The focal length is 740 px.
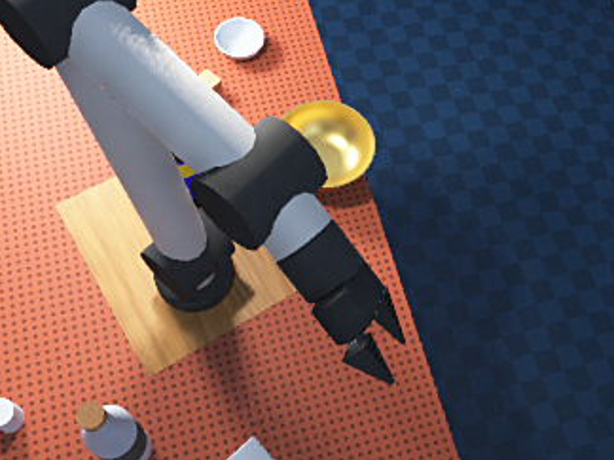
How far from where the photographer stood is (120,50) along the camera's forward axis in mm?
670

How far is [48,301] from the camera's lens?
1144 millimetres

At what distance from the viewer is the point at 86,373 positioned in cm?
110.0

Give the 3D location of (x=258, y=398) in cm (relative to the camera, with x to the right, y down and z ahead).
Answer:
(-6.8, 24.2, 108.9)

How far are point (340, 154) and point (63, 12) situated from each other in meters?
0.664

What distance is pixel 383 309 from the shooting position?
0.779m

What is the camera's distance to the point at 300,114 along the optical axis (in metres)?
1.245

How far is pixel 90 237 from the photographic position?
1189mm

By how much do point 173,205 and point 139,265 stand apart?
0.883 ft

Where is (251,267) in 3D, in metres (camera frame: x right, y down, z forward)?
(-0.086, 0.058, 1.172)

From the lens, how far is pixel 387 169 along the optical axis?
2.044 meters

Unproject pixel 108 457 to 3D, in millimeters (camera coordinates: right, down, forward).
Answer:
(-236, 273, 929)

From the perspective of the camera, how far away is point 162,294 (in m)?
1.119

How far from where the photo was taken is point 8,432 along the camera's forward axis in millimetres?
1065
